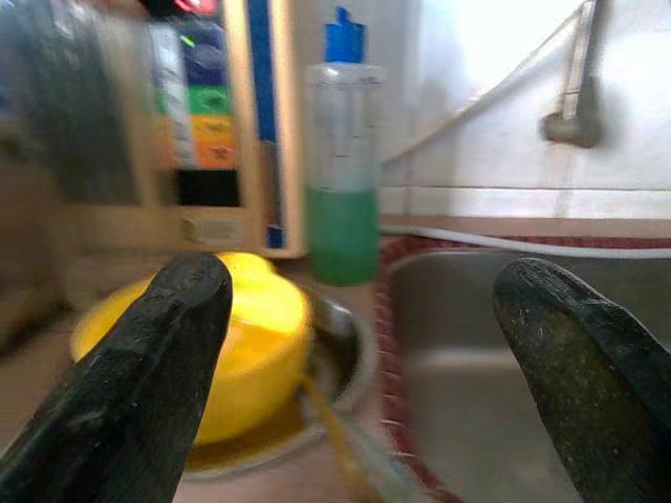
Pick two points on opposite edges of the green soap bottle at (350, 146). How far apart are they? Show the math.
Actual span: about 5.3 cm
Endpoints: (307, 146), (376, 146)
Apparent span = 376 - 307 = 69 px
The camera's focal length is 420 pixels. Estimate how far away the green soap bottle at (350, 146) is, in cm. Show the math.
Depth = focal length * actual span / apparent span = 420 * 5.3 / 69 = 32.3 cm
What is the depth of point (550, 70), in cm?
45.5
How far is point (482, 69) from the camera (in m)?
0.458
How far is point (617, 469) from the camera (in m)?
0.065
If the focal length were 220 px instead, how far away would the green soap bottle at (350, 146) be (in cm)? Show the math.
Depth = focal length * actual span / apparent span = 220 * 5.3 / 69 = 16.9 cm
